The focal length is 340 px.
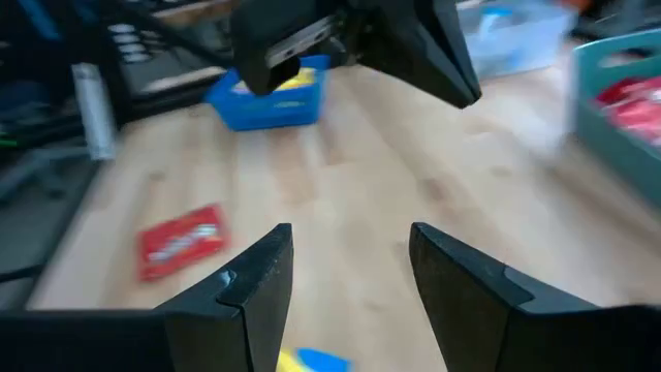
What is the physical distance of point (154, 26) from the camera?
0.503 m

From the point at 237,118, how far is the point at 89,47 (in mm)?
263

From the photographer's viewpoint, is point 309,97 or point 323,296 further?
point 309,97

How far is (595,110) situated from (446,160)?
0.428ft

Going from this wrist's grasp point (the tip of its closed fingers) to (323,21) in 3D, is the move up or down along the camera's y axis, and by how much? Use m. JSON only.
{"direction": "up", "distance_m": 0.106}

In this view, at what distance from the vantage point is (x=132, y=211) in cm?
38.1

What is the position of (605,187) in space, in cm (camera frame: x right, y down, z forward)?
(23.6, 0.3, 28.4)

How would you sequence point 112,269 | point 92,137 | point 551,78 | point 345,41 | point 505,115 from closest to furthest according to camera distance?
point 345,41 → point 112,269 → point 505,115 → point 551,78 → point 92,137

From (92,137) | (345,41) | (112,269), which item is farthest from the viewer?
(92,137)

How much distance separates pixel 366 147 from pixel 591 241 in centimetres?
22.8

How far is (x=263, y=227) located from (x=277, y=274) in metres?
0.252

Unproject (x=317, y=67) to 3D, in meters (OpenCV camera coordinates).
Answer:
(-0.017, -0.168, 0.487)

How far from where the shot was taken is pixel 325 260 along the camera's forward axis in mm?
278

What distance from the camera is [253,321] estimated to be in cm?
6.1

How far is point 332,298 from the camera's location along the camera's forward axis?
0.823ft

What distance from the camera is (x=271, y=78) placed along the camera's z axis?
0.204 metres

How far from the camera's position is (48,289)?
1.011 feet

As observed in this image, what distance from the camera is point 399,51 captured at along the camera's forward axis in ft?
0.628

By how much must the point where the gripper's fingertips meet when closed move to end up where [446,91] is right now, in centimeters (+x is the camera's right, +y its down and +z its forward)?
(5.6, -7.1, 8.1)

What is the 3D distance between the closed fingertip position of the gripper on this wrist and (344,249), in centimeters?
17.9

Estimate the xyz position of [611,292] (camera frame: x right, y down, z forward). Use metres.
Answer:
(0.184, 0.071, 0.217)

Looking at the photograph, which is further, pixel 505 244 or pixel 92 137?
pixel 92 137

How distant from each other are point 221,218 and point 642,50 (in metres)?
0.458

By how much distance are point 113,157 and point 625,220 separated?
60.0cm

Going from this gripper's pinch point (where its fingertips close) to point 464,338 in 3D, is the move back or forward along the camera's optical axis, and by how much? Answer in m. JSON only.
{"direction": "back", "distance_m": 0.032}

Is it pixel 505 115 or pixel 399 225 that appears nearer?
pixel 399 225

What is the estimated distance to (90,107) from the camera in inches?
19.67
